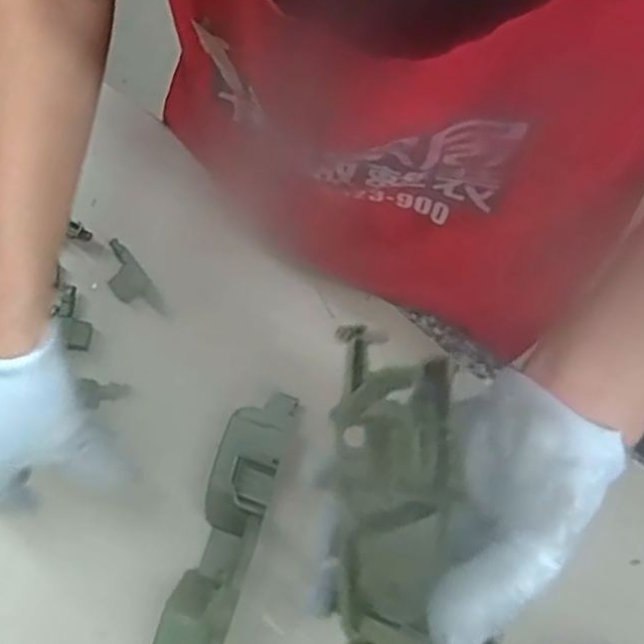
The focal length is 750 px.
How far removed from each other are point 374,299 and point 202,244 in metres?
0.134

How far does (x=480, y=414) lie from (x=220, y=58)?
8.06 inches

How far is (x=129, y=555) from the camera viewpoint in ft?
1.689

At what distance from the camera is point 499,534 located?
1.094 ft

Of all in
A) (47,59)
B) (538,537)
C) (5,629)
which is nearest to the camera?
(538,537)

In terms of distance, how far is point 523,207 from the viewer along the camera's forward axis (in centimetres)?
34.1

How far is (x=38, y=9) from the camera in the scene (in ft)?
1.158

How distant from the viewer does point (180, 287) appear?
1.754 ft

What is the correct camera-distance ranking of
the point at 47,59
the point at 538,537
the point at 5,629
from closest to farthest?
the point at 538,537
the point at 47,59
the point at 5,629

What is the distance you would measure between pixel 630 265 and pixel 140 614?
0.369 meters

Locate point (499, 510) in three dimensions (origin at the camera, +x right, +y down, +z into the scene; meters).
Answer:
(0.074, 0.078, 0.344)

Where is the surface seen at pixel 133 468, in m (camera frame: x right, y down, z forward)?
(-0.131, 0.098, 0.523)

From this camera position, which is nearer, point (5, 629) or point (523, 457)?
point (523, 457)

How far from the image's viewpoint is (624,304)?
14.42 inches

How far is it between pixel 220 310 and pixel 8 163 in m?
0.207

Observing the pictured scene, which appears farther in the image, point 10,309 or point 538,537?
point 10,309

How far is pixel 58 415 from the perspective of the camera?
40.0cm

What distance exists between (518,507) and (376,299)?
250 mm

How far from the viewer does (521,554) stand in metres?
0.322

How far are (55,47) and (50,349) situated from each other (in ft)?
0.518

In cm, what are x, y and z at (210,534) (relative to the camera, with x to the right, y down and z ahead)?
(-7.6, 13.9, 51.8)

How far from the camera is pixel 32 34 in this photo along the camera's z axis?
1.167 feet
